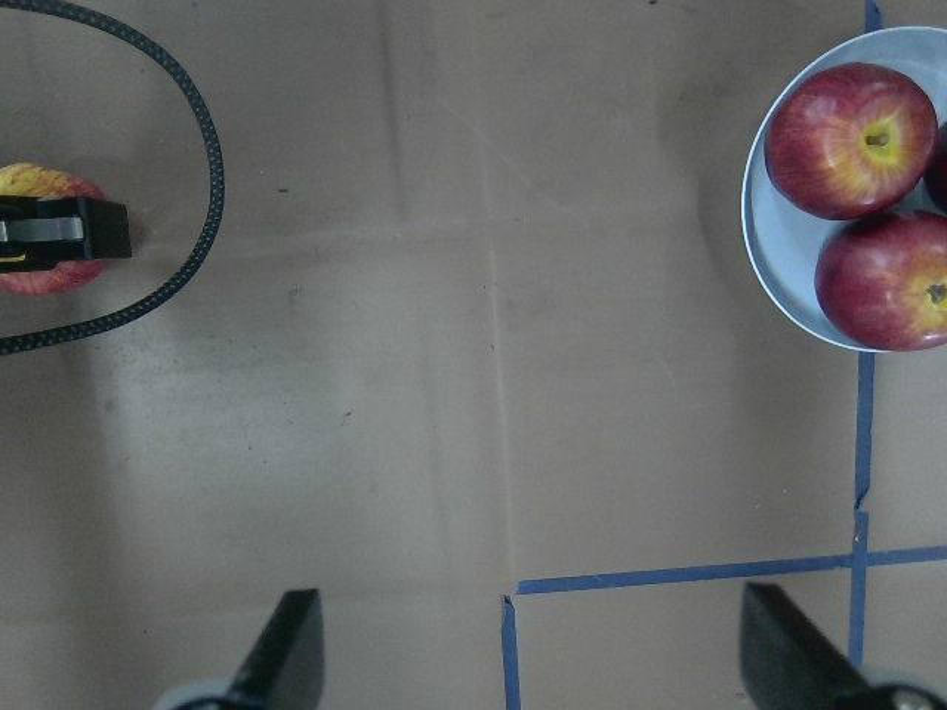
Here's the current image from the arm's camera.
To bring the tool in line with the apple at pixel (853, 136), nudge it right.
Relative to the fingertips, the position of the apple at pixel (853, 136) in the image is higher.
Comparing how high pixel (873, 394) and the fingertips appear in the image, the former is higher.
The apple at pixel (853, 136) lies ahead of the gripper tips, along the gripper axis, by 19.3 cm.
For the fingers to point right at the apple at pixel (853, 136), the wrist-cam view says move up.
